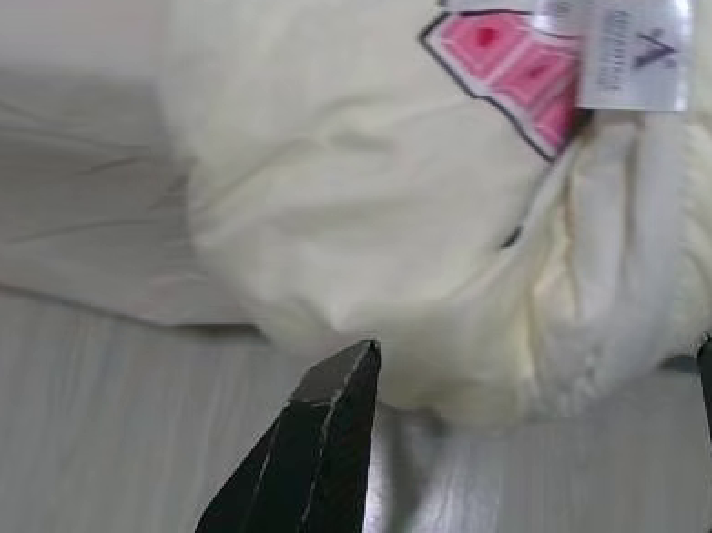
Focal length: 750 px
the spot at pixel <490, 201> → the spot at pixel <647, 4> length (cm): 9
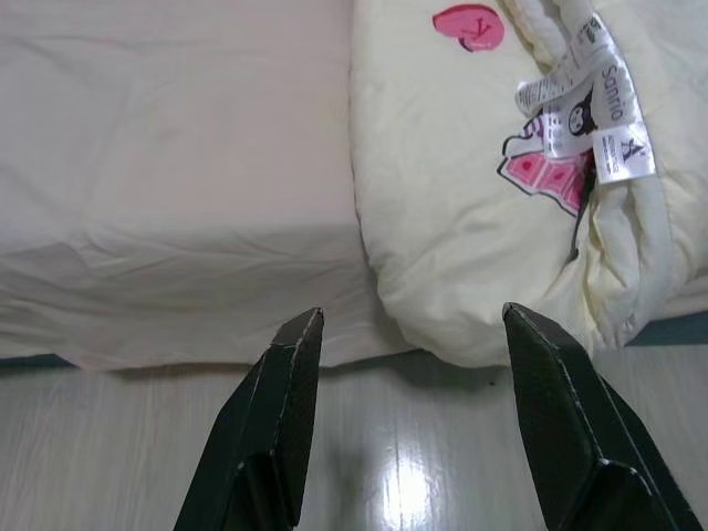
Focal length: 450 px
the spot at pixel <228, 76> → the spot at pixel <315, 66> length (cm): 10
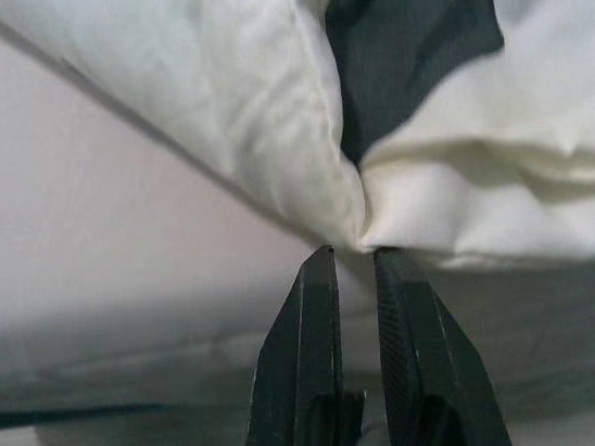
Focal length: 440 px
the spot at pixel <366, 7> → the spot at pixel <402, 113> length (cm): 4
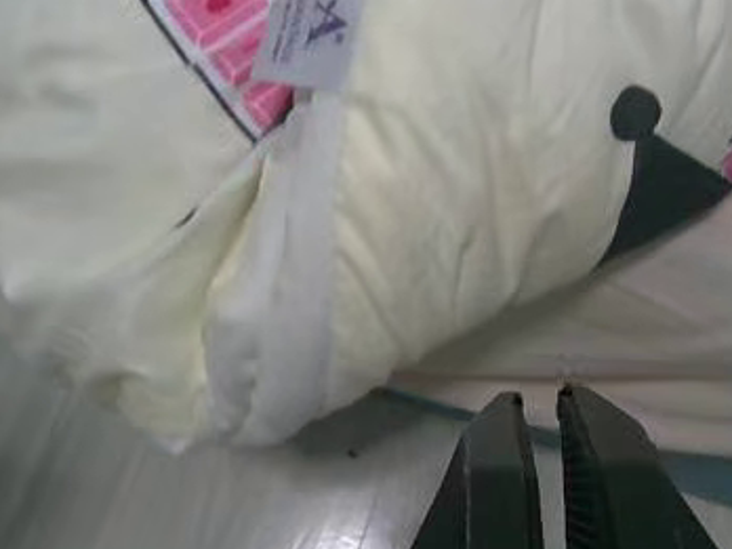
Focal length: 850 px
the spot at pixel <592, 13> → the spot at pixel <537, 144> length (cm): 4
